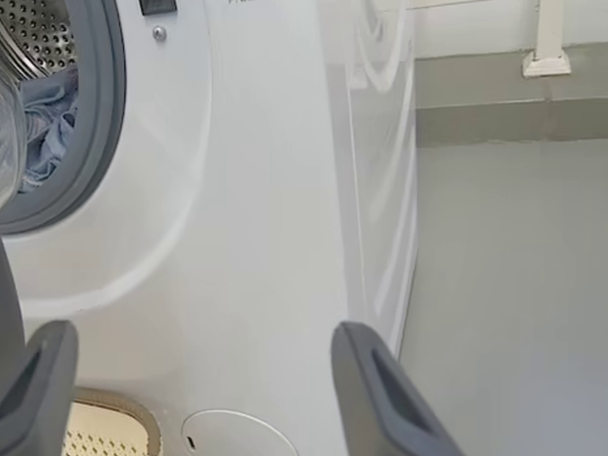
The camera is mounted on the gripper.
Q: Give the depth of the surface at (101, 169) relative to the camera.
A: The surface at (101, 169) sits about 16.6in away.
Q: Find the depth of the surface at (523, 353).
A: Roughly 27.8in.
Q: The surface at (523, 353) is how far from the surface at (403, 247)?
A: I get 6.6in.
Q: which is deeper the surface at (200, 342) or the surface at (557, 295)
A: I'd go with the surface at (557, 295).
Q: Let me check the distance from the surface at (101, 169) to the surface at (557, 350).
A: Around 20.1in.
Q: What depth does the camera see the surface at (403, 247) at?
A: Somewhere near 26.7in.
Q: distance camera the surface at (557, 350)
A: 27.8in or so.
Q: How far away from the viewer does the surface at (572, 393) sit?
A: About 25.7in.
